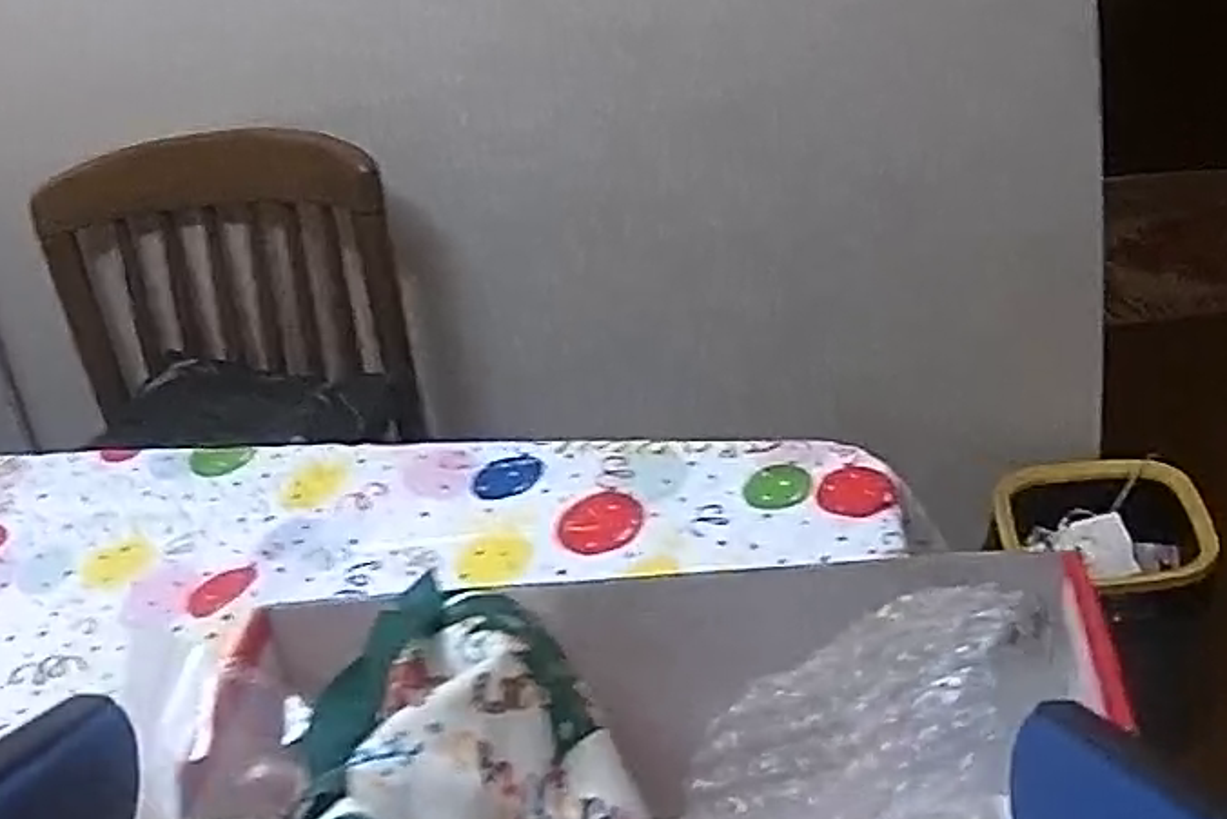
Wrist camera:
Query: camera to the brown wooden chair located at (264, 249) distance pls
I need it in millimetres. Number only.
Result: 1440
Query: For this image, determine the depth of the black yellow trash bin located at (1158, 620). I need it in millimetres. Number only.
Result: 1283
